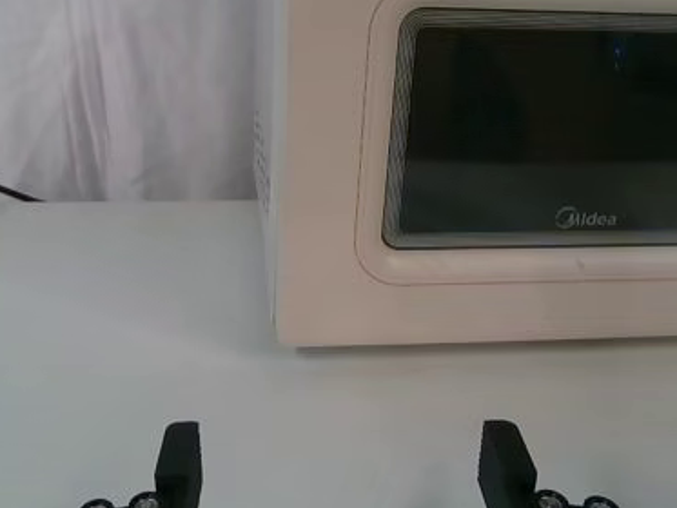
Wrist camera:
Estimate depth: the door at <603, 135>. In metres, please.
0.384 m
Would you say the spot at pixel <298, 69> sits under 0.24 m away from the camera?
no
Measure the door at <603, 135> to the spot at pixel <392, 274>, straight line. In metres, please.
0.134 m
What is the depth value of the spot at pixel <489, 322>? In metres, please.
0.420 m
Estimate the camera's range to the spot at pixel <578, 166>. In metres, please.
0.391 m
